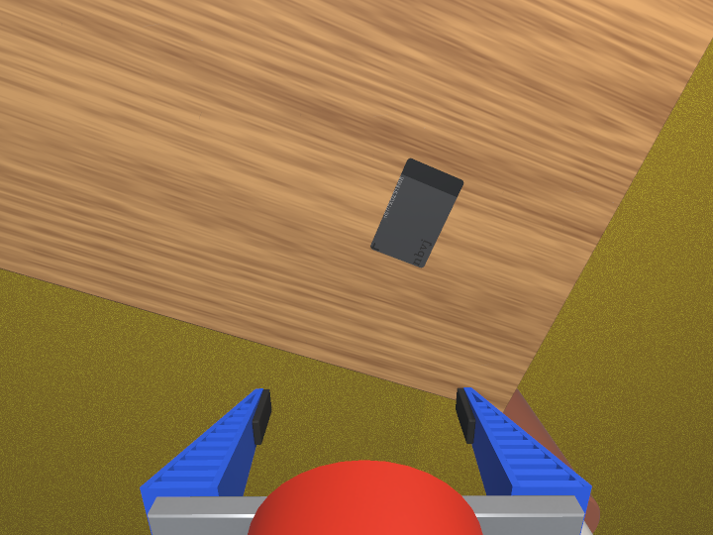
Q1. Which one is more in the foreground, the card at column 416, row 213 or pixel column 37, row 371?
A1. The card at column 416, row 213

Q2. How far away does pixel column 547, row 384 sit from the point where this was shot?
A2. 1.27 m

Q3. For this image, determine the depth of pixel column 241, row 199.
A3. 0.35 m

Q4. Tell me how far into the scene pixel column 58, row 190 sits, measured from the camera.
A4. 0.34 m

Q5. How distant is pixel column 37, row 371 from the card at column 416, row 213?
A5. 1.32 m

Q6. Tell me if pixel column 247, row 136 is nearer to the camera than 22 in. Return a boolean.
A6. True

